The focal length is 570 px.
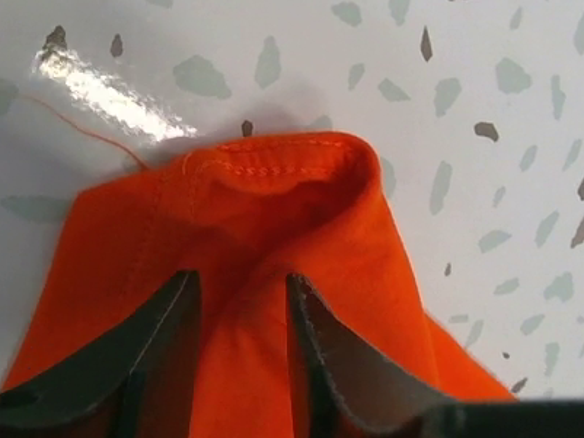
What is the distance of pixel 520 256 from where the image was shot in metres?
0.24

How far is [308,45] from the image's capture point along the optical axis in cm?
16.1

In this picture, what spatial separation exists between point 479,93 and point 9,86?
0.15 metres

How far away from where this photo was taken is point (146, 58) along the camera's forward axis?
0.14 metres

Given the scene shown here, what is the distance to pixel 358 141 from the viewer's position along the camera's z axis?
163 millimetres

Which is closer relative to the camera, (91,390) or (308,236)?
(91,390)

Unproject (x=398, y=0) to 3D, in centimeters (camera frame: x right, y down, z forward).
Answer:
(3.3, -6.7, 17.3)

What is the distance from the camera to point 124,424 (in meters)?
0.07

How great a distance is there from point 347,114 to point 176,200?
62 millimetres

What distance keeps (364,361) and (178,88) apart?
0.293 ft

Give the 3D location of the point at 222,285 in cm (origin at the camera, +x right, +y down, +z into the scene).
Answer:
(-2.0, 1.9, 16.2)

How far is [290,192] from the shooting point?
16.2cm

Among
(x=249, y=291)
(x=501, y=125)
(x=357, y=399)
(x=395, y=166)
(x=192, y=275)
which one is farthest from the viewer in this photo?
(x=501, y=125)

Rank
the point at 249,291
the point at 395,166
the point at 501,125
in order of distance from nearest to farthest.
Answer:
1. the point at 249,291
2. the point at 395,166
3. the point at 501,125

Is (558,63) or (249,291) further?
(558,63)

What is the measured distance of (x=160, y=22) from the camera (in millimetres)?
138

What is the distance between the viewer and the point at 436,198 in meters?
0.20

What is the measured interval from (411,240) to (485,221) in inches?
1.49

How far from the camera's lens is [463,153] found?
20.6cm

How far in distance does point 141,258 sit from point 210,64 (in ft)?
0.18

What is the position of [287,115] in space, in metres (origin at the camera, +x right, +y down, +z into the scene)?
(-0.001, -0.030, 0.164)

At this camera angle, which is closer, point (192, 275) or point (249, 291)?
point (192, 275)

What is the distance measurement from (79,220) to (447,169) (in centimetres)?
12.7
